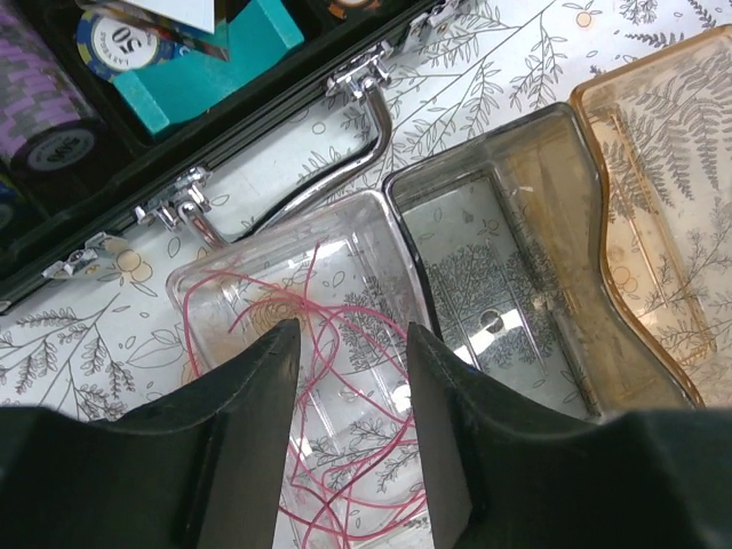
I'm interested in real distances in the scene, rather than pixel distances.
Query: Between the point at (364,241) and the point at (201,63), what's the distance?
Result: It comes to 105 millimetres.
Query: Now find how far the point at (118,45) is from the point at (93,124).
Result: It's about 42 millimetres.
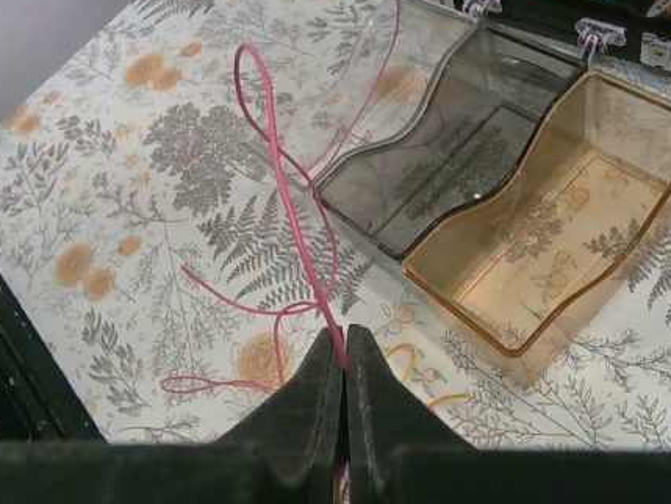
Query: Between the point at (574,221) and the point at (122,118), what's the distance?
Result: It comes to 429 millimetres.
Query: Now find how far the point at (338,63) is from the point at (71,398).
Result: It's about 338 millimetres.
